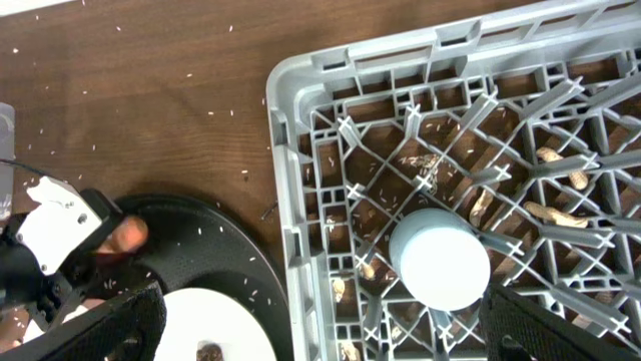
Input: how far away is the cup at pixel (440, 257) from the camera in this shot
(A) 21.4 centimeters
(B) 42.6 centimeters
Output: A
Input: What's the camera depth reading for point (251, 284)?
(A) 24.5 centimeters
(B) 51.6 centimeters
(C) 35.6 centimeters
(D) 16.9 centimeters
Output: C
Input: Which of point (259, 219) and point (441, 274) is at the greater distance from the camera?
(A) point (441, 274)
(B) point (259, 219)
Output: B
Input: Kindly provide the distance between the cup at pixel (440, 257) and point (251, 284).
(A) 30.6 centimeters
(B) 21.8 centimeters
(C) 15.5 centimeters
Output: B
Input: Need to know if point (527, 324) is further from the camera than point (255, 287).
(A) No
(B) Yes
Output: A
